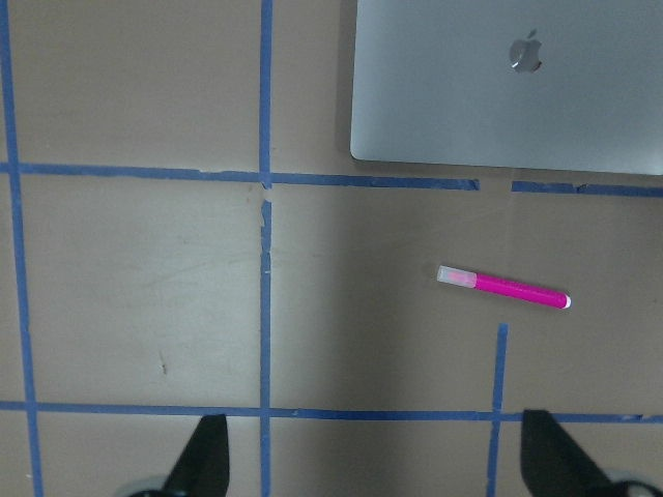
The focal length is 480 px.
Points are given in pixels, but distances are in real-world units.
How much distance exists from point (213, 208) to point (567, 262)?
13.90 inches

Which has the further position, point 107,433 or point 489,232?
point 107,433

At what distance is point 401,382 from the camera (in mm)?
496

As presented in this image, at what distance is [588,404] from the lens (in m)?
0.50

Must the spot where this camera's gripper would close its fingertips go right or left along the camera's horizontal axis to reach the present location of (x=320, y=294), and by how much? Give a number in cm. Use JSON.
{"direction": "left", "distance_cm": 2.7}

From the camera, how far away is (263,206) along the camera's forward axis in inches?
18.34

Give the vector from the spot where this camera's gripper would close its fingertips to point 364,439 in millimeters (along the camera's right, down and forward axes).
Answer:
(18, 144, 346)

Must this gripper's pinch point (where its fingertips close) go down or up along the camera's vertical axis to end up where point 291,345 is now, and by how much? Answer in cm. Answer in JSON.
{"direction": "down", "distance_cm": 4.1}

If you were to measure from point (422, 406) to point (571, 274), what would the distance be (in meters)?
0.20

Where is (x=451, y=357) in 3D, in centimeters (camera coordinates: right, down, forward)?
(11.8, 11.3, 49.3)

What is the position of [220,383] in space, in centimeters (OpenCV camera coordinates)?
(-12.0, 14.1, 49.5)

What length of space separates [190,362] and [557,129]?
0.43 meters

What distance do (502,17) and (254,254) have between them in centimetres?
31.9

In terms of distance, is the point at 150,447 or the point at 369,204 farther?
the point at 150,447

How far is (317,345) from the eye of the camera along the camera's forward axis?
0.49 meters

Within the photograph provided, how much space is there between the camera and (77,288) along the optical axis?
47.7cm

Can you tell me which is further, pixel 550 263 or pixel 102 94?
pixel 550 263

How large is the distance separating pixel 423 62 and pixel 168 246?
0.981 feet

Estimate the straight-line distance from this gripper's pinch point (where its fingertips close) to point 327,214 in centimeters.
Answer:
32.1

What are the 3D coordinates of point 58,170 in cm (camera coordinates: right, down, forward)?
(-26.6, -7.4, 45.8)

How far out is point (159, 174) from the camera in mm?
460

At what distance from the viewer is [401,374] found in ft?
1.62

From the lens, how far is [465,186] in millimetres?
464

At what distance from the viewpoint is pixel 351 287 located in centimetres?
48.0

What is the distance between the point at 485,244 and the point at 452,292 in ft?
0.19
